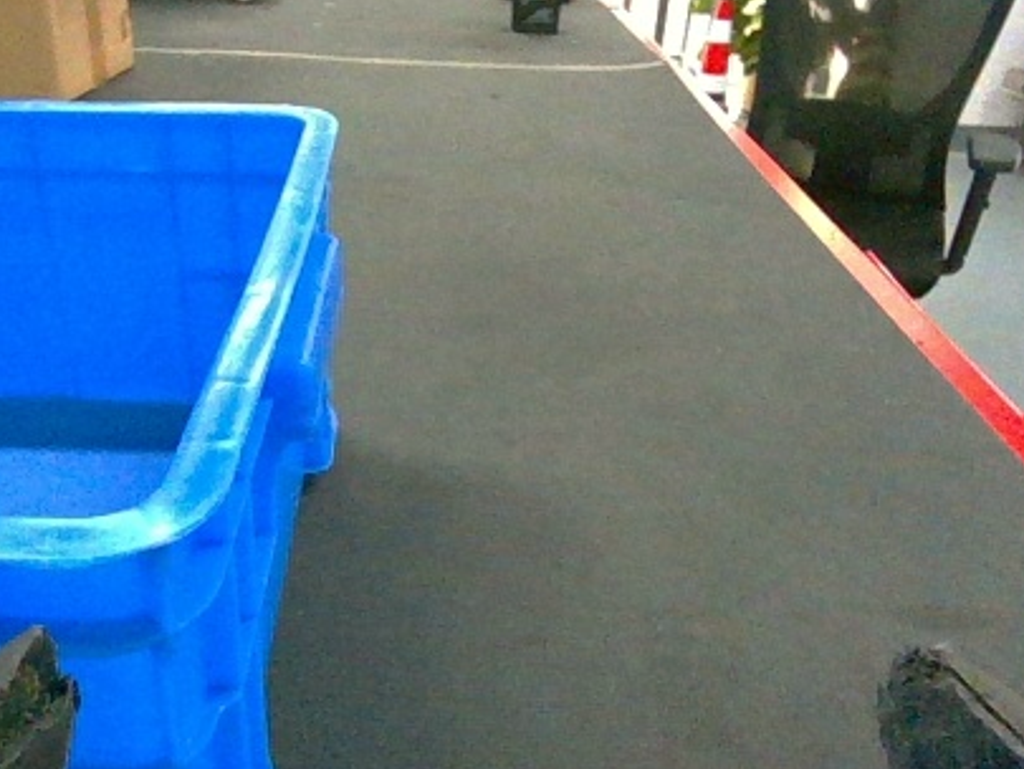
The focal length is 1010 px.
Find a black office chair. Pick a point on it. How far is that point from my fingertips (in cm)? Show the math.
Where the fingertips would meet: pixel (482, 663), depth: about 10.1 cm
Black office chair: pixel (878, 34), depth: about 203.9 cm
Ahead = object depth - fingertip depth = 203.9 - 10.1 = 193.8 cm
Right of the fingertips: about 97.6 cm
Down from the fingertips: about -83.6 cm
Distance = sqrt(ahead^2 + right^2 + down^2) = sqrt(193.8^2 + 97.6^2 + (-83.6)^2) = 232.5 cm
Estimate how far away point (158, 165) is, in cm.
47.0
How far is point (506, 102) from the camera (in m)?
1.22
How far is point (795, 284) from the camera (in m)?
0.78
